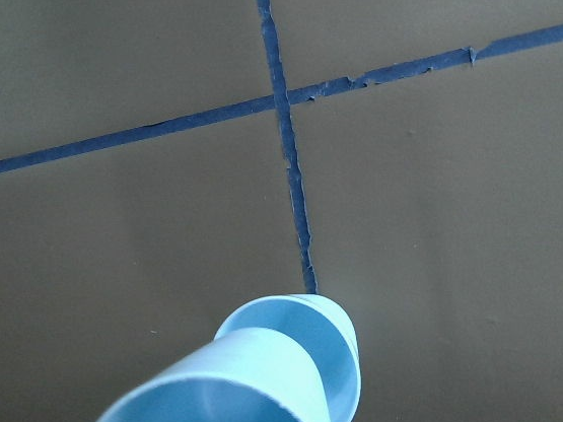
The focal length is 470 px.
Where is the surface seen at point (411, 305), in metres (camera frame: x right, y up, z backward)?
(0.082, -0.060, -0.296)

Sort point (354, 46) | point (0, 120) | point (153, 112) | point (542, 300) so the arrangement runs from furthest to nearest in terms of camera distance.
point (0, 120) > point (153, 112) > point (354, 46) > point (542, 300)

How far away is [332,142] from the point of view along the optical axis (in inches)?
12.26

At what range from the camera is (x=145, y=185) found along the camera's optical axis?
34.4cm

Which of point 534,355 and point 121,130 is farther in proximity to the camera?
point 121,130

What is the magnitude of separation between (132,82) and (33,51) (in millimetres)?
92

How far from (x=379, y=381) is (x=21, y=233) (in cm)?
28.8

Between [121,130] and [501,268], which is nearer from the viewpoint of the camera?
[501,268]

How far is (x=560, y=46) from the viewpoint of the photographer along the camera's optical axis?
0.280 metres

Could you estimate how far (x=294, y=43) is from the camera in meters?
0.320

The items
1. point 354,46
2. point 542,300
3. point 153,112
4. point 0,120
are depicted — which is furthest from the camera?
point 0,120

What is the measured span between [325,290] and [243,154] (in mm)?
108

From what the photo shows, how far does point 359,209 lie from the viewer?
306mm

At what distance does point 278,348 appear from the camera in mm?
188

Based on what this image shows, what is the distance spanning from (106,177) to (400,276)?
0.733 ft

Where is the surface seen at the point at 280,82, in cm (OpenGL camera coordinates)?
(-0.1, 8.8, -32.1)

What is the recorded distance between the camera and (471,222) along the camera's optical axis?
0.948 ft

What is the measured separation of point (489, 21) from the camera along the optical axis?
29.0 cm

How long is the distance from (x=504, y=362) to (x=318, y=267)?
12.7cm

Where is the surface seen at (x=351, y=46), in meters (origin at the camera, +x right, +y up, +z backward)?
(0.047, 0.110, -0.310)

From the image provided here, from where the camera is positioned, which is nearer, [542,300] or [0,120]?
[542,300]

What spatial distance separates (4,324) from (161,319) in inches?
5.27

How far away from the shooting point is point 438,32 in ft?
0.974
